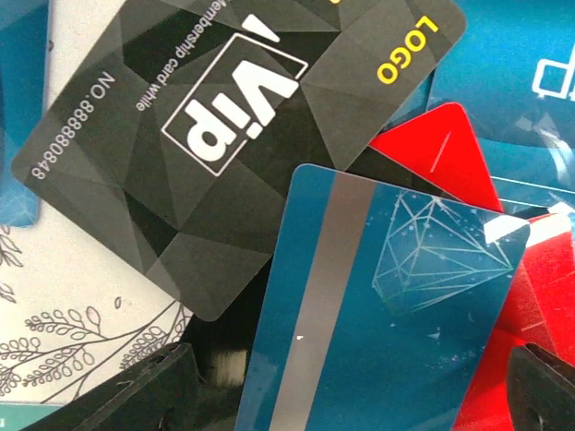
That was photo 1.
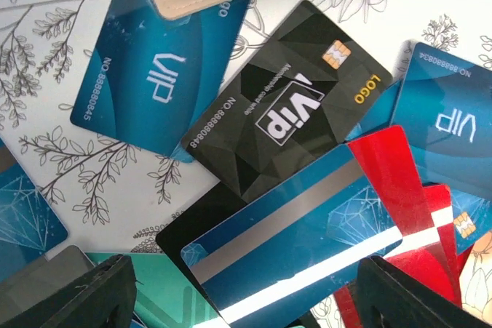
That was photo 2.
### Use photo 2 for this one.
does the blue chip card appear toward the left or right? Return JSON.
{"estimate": "left"}

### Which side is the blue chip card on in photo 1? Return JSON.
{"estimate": "right"}

